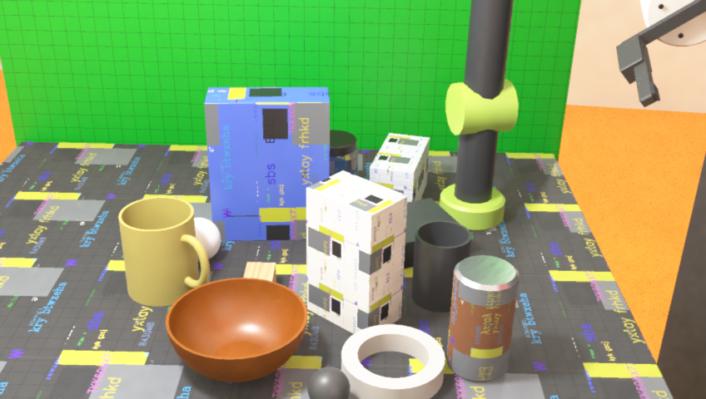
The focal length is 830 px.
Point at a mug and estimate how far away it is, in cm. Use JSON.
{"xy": [438, 263], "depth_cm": 96.4}
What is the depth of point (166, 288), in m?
0.985
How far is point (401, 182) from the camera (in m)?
1.167
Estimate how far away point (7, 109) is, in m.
3.244
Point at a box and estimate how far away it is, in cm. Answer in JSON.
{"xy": [355, 251], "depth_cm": 90.2}
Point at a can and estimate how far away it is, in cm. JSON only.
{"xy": [481, 317], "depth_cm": 83.9}
